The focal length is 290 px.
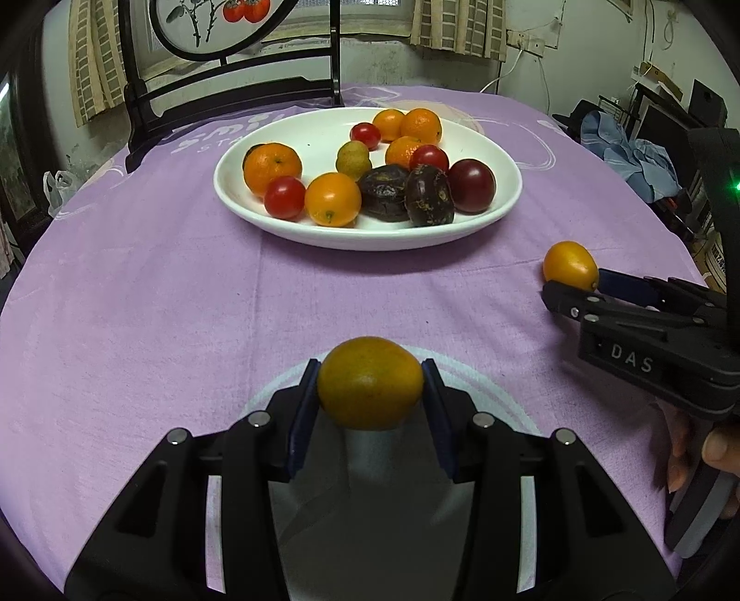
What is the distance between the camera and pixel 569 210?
21.9 cm

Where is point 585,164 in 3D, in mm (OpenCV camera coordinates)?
(311, -186, 291)

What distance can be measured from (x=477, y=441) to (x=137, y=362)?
0.570 feet

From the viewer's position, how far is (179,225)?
192 mm

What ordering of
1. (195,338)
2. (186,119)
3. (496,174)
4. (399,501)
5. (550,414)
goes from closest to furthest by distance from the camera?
(399,501) < (550,414) < (195,338) < (496,174) < (186,119)

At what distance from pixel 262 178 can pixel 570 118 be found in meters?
1.263

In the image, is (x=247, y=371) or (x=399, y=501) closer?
(x=399, y=501)

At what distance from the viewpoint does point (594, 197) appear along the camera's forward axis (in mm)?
238

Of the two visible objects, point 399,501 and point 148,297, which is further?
point 148,297

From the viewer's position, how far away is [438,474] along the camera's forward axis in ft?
0.329

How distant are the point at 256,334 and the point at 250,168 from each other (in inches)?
4.67

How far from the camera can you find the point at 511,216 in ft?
0.691

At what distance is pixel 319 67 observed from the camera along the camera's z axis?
75.1 centimetres

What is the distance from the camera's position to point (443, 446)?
0.244 ft

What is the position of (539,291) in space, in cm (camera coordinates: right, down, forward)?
(11.1, -0.1, 16.2)

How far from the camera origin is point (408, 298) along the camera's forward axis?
0.156 metres

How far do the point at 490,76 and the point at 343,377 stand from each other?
1.222m
